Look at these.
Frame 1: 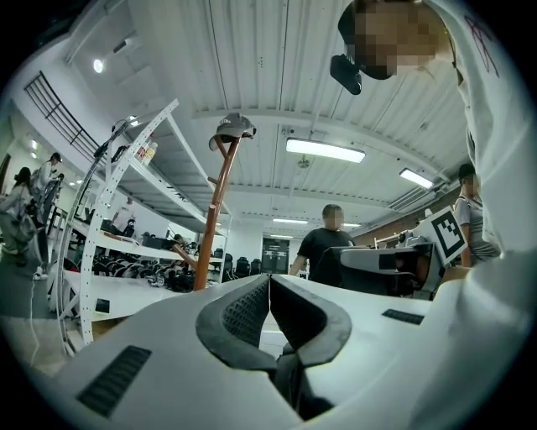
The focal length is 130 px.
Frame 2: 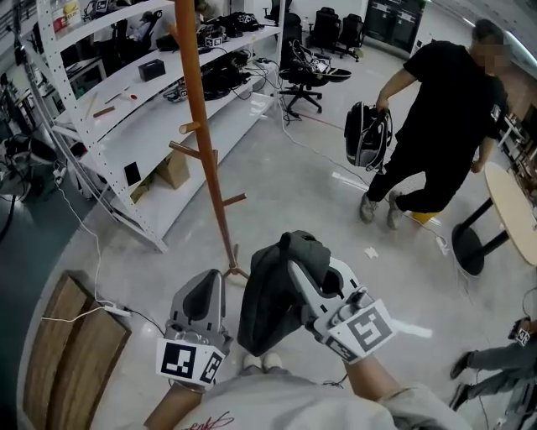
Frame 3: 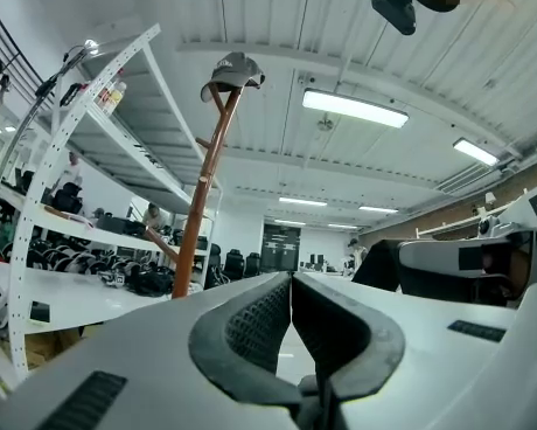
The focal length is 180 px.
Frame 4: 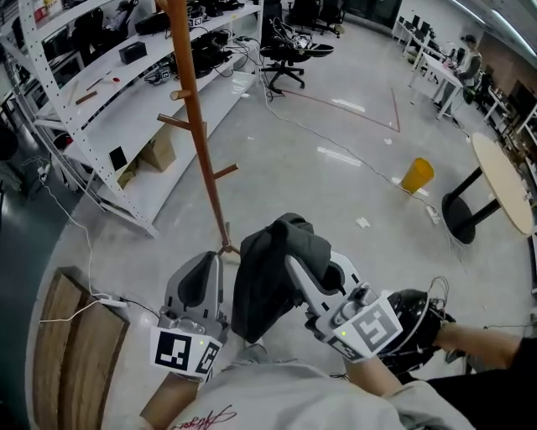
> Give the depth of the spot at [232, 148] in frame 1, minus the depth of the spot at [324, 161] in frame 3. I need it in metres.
-2.65 metres
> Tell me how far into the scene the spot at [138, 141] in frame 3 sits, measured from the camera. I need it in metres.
1.32 metres
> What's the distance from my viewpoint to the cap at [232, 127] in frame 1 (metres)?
0.42 metres
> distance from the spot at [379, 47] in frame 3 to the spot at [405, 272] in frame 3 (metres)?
2.00 metres
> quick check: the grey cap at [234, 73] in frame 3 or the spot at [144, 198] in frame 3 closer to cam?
the grey cap at [234, 73] in frame 3
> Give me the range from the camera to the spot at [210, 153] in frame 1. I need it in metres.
2.15 metres
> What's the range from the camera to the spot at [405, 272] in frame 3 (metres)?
0.13 metres
